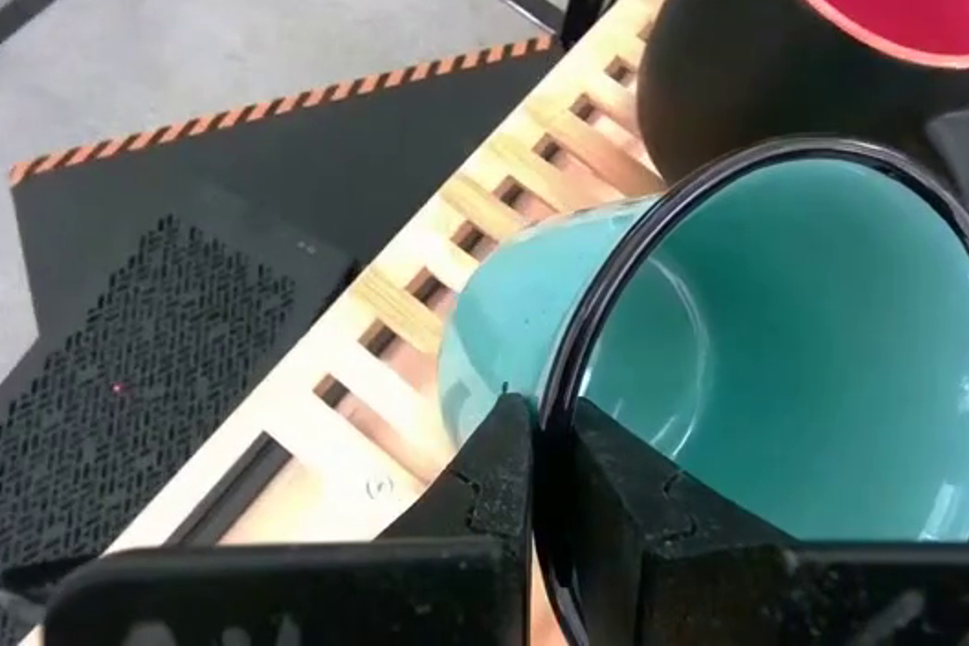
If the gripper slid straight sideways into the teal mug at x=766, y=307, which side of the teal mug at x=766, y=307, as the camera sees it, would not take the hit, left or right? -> right
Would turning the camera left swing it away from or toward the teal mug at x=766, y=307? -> away from
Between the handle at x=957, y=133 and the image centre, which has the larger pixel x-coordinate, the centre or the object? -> the object
